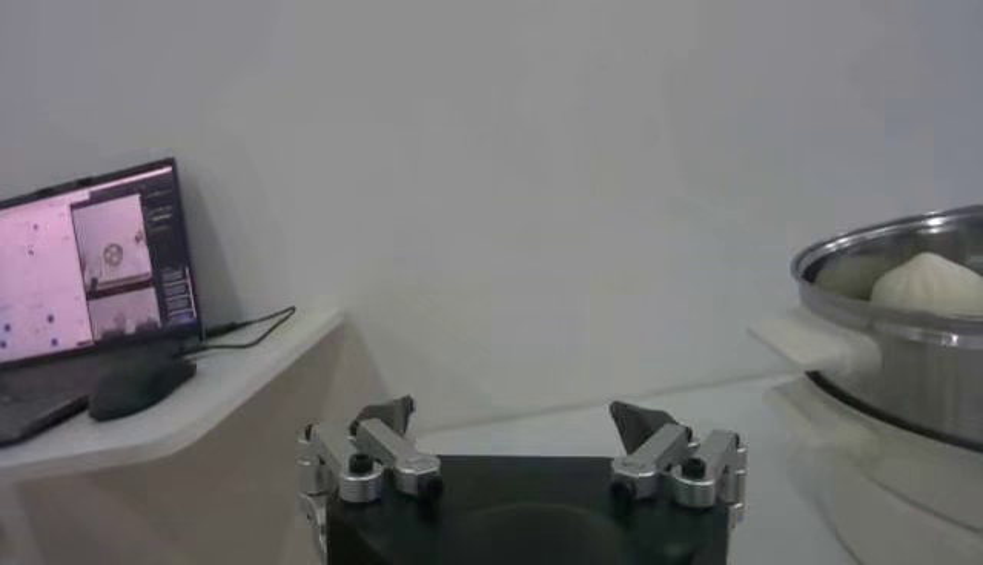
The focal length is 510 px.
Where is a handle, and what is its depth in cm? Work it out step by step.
Pixel: (824, 347)
Edge pixels: (761, 322), (879, 371)
Size in pixels = sqrt((879 - 761)**2 + (371 - 322)**2) = 128 px
True size ~ 7.8 cm
Depth = focal length * true size / size in pixels = 510 * 7.8 / 128 = 31.1 cm
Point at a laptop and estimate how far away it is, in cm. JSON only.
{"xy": [100, 317], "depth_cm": 69.0}
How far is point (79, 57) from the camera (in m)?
0.682
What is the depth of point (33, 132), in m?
0.709
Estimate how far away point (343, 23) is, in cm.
64.5
